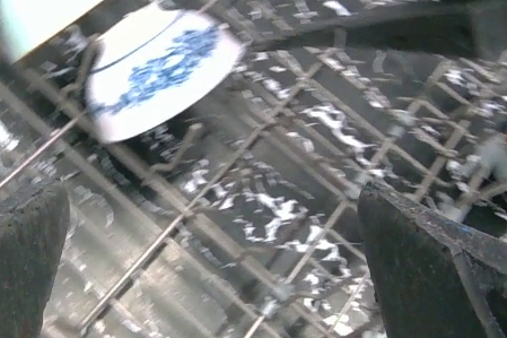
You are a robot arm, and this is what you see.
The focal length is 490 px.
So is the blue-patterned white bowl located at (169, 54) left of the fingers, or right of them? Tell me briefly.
Confirmed: left.
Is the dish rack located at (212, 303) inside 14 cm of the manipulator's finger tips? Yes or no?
No.
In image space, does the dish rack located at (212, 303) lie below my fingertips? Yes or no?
Yes.
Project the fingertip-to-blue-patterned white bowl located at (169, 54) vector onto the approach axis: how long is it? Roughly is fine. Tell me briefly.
Roughly 14 cm ahead of the tips.
